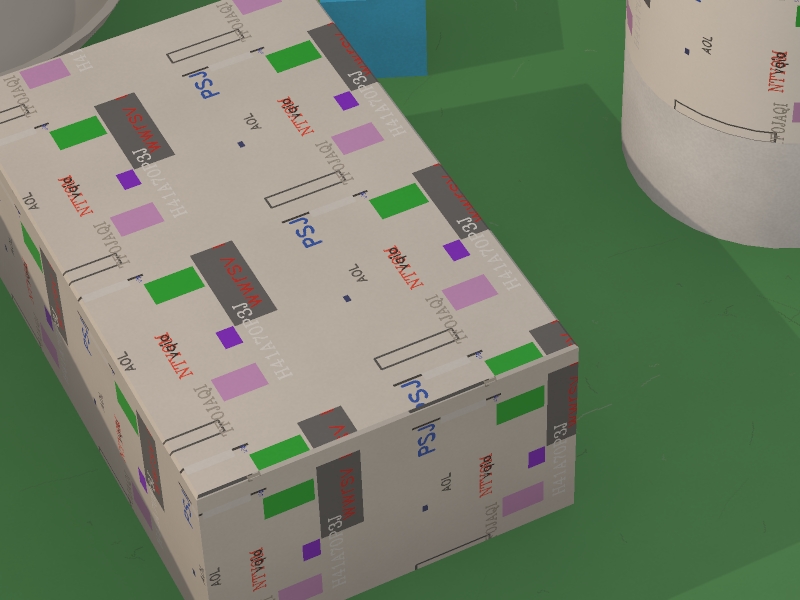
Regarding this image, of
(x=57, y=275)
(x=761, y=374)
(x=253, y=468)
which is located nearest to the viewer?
(x=253, y=468)

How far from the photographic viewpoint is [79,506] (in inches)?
28.29

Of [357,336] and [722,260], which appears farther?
[722,260]

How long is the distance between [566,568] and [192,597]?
0.094 m

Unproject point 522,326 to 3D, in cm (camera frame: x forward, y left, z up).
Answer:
(67.5, -2.9, -0.6)

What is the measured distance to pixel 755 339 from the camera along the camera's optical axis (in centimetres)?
75.2

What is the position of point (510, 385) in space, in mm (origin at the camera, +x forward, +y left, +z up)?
(668, -26, -20)

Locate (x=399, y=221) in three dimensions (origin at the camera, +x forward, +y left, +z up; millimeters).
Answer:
(700, 0, 20)

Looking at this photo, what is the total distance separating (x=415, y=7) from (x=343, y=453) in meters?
0.195

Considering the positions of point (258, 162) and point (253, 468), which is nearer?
point (253, 468)

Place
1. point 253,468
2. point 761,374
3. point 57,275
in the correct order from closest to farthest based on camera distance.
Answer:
point 253,468 < point 57,275 < point 761,374

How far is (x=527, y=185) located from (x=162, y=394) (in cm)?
17.0

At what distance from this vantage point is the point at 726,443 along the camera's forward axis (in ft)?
2.387

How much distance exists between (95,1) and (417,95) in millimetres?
100

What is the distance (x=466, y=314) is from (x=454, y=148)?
136 mm

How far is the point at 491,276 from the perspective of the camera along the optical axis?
686mm

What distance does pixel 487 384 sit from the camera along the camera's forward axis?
0.664 m

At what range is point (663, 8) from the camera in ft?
2.417

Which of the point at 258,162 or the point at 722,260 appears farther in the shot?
the point at 722,260

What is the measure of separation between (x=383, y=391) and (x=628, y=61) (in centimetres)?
15.9

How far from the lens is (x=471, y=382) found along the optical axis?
0.663 metres

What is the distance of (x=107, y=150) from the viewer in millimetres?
720

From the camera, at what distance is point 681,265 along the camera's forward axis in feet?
2.531
